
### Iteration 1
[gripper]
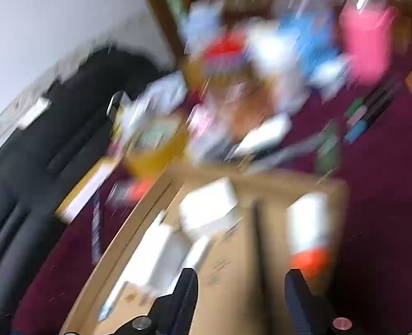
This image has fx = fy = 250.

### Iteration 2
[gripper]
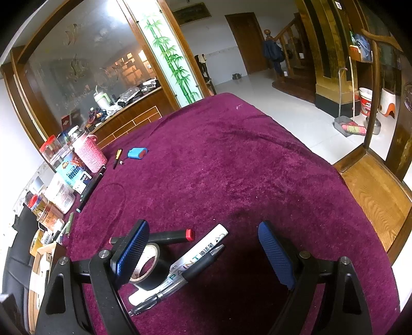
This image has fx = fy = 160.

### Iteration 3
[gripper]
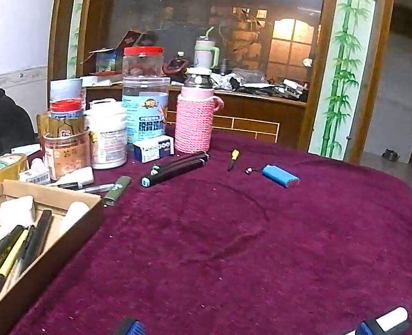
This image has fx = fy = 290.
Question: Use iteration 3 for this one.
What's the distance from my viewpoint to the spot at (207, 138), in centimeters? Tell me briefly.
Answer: It's about 63.7 centimeters away.

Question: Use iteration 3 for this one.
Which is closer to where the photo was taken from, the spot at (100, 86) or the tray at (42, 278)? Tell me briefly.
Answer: Should be the tray at (42, 278).

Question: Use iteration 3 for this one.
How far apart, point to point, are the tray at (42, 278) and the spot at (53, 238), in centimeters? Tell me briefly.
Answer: Around 8.8 centimeters.

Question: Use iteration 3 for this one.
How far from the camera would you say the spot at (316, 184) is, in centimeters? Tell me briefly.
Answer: 54.2 centimeters.

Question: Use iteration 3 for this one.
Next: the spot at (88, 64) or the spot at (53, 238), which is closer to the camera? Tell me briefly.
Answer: Pretty sure it's the spot at (53, 238).

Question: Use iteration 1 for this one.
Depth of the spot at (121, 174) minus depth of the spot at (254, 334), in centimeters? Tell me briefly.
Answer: The spot at (121, 174) is farther by 24.0 centimeters.

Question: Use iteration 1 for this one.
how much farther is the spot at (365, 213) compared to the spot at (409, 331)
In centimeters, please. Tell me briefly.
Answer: Around 8.7 centimeters, I think.

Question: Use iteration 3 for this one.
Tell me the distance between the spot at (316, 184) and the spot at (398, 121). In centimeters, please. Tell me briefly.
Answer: Roughly 440.0 centimeters.

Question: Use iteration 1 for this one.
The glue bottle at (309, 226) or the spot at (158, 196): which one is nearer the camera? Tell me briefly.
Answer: Should be the glue bottle at (309, 226).

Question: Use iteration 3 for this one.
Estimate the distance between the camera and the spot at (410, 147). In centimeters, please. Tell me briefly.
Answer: Approximately 390.4 centimeters.

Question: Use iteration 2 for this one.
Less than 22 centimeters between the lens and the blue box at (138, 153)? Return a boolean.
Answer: False

